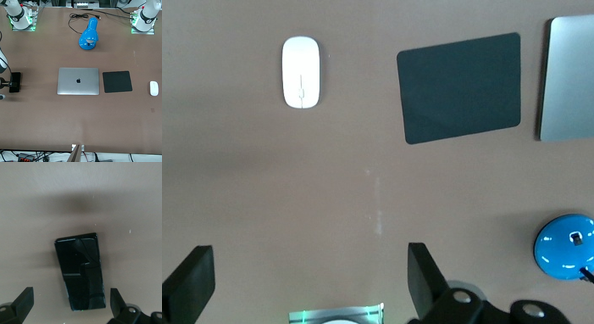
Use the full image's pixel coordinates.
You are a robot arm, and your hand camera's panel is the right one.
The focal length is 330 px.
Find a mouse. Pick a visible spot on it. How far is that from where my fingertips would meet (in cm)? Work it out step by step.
Where the fingertips would meet: at (312, 250), depth: about 16.4 cm
Mouse: at (302, 71), depth: about 51.1 cm
Ahead = object depth - fingertip depth = 51.1 - 16.4 = 34.7 cm
Right of the fingertips: about -3.8 cm
Down from the fingertips: about -14.6 cm
Distance = sqrt(ahead^2 + right^2 + down^2) = sqrt(34.7^2 + (-3.8)^2 + (-14.6)^2) = 37.8 cm
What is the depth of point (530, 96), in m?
0.562
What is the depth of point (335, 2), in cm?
50.3
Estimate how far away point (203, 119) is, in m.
0.543
